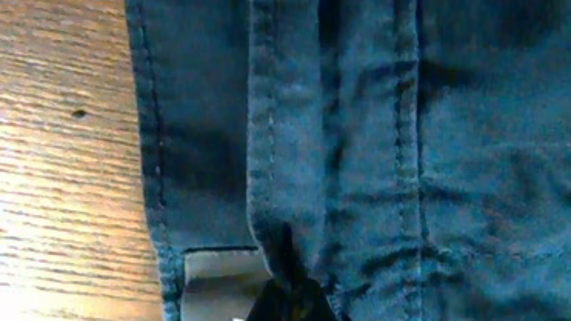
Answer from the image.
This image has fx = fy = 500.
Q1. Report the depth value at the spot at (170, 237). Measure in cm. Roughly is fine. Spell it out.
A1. Eleven centimetres.

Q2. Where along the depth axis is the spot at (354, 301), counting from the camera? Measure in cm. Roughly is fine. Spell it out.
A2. Twelve centimetres.

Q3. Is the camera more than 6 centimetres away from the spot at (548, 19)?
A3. Yes.

